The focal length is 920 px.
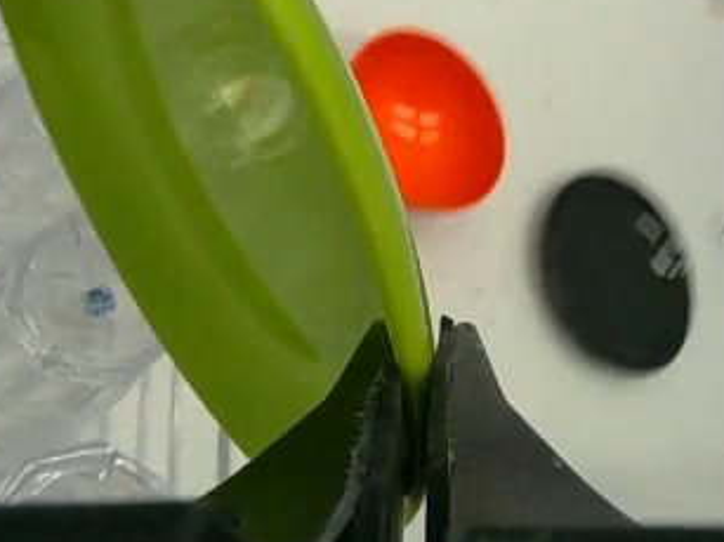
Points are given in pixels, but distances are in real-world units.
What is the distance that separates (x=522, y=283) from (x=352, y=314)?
450 mm

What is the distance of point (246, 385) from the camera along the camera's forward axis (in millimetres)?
214

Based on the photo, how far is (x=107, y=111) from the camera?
0.719 ft

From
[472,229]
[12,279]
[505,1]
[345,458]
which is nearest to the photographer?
[345,458]

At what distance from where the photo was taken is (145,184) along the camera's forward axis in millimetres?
223

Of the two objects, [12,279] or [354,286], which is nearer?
[354,286]

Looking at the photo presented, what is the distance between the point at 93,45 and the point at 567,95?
0.526m

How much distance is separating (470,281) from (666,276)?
0.192 meters

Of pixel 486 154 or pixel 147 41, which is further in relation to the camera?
pixel 486 154

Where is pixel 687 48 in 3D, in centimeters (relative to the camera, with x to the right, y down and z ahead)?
(29.0, -19.9, 78.7)

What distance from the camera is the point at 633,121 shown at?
0.718m

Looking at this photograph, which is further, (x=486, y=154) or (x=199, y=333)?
(x=486, y=154)

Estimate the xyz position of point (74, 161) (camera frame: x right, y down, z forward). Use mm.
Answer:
(-69, -27, 232)

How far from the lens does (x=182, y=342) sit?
22.8cm

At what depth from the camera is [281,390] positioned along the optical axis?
0.670 feet

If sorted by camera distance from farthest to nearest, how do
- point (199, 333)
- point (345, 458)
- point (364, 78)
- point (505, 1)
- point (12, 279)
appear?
point (505, 1)
point (364, 78)
point (12, 279)
point (199, 333)
point (345, 458)

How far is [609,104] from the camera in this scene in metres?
0.707

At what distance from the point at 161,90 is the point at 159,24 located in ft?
0.063

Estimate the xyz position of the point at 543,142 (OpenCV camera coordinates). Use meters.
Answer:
(0.132, -0.093, 0.655)

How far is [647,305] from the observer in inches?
26.15

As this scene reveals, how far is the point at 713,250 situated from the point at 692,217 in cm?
3.4

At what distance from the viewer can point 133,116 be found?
0.704 ft
